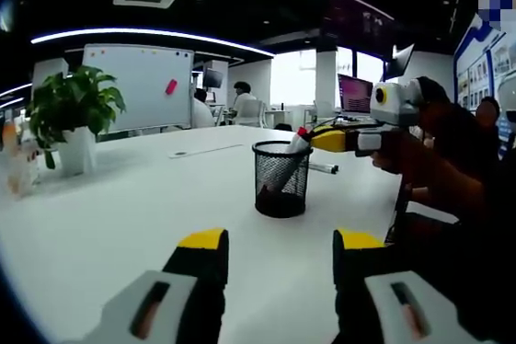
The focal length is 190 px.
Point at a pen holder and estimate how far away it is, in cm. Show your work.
Pixel: (280, 171)
Endpoints: (256, 179), (306, 179)
Apparent size = 306 - 256 = 50 px
True size ≈ 7.2 cm
Distance from the camera = focal length × true size / apparent size = 190 × 7.2 / 50 = 27.4 cm
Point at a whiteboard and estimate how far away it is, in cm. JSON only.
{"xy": [143, 70], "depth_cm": 104.7}
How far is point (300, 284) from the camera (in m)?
0.153
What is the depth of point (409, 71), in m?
3.453
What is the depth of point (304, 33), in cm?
423.3
